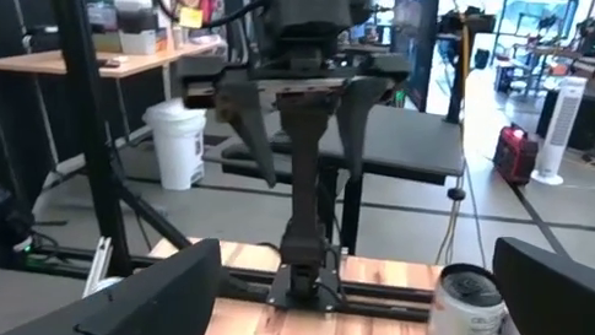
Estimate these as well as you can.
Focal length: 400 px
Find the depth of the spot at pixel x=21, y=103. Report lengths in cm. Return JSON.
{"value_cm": 261.2}
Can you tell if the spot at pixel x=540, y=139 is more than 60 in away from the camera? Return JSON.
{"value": true}
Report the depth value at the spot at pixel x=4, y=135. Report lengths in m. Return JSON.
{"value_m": 2.500}
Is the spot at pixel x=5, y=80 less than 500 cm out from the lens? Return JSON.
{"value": true}
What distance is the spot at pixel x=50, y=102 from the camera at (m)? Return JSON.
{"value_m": 2.901}
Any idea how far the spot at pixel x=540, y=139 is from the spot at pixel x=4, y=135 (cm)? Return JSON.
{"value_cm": 435.6}
